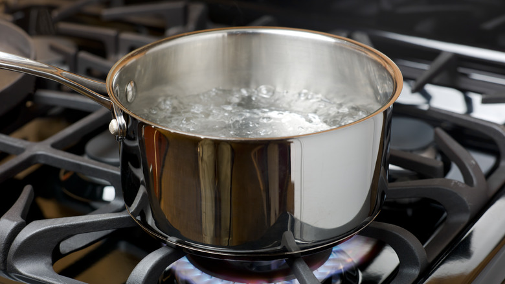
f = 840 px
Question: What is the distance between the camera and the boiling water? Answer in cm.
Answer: 66.5 cm.

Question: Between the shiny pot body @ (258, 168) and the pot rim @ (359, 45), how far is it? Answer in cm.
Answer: 16.6 cm.

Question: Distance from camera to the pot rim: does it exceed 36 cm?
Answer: Yes.

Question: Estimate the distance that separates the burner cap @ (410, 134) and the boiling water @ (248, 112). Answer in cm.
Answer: 15.1 cm.

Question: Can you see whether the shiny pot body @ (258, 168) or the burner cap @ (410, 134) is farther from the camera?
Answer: The burner cap.

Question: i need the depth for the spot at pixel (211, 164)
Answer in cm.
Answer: 49.9 cm.

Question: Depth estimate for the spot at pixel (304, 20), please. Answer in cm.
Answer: 90.6 cm.

